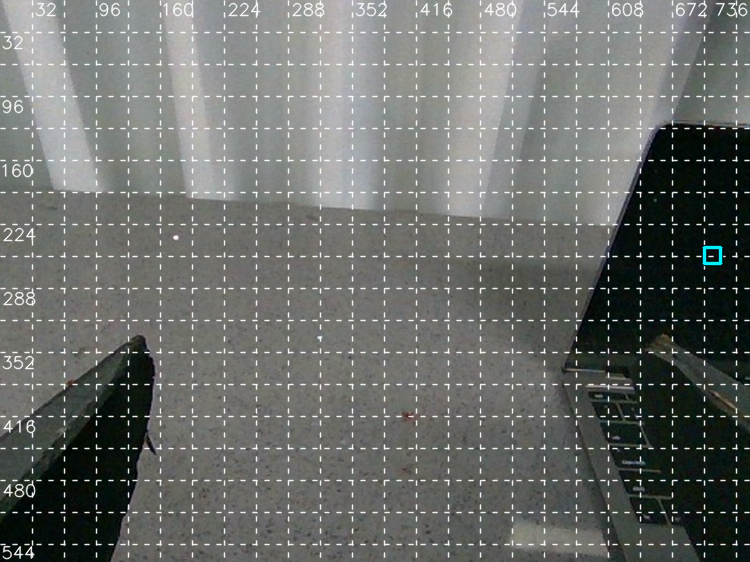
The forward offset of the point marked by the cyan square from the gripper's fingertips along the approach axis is 0.238 m.
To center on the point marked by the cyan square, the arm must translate right.
